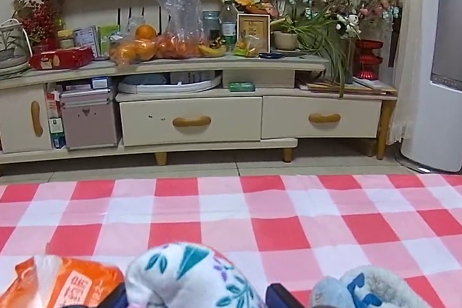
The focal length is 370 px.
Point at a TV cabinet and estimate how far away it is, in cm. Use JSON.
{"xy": [185, 108], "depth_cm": 128.9}
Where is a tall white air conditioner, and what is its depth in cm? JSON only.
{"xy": [449, 10], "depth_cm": 102.2}
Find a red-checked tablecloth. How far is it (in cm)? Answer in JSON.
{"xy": [302, 215], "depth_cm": 38.7}
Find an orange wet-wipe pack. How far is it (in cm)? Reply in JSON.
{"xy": [68, 284], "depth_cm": 20.8}
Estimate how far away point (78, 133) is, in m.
1.305
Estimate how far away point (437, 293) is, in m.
0.276
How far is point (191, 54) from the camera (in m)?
1.231
